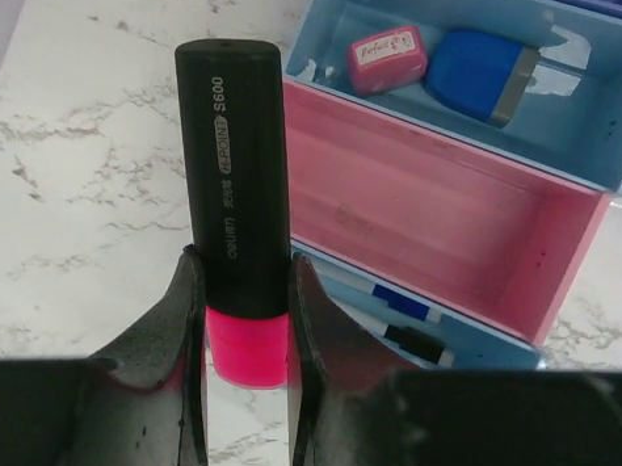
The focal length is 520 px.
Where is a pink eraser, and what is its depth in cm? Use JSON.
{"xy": [387, 62], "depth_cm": 26.6}
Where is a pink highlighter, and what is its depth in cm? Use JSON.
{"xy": [227, 76], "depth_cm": 10.9}
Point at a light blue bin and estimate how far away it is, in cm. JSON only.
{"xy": [583, 125], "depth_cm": 28.9}
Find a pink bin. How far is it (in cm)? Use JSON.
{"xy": [475, 230], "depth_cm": 30.3}
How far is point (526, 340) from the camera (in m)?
0.23
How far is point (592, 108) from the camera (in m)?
0.29
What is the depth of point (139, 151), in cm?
36.3
